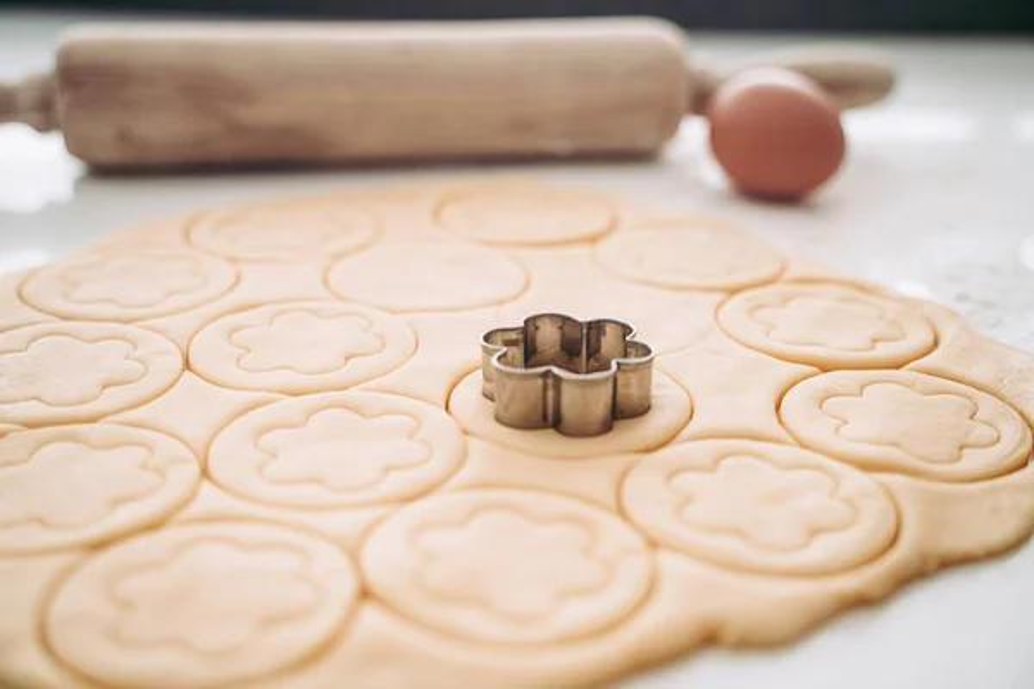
Width across the rolling pin handle at (814, 64), please.
(A) 56 mm
(B) 27 mm
B
What's the brown egg at (776, 133)'s width?
(A) 70 mm
(B) 29 mm
(C) 19 mm
(D) 45 mm
D
Nearer to camera: the brown egg at (776, 133), or the metal cookie cutter at (566, 374)?
(A) the brown egg
(B) the metal cookie cutter
B
Measure the cut-out cookie shape at (507, 565) to the metal cookie cutter at (566, 374), straight line.
(A) 7 mm
(B) 29 mm
(C) 60 mm
(D) 14 mm
C
how long is the rolling pin handle at (814, 64)
(A) 54 mm
(B) 78 mm
B
which is larger the metal cookie cutter at (566, 374) or the cut-out cookie shape at (507, 565)
(A) the metal cookie cutter
(B) the cut-out cookie shape
B
Along its longest axis, how long is the rolling pin barrel at (371, 92)?
(A) 230 mm
(B) 135 mm
A
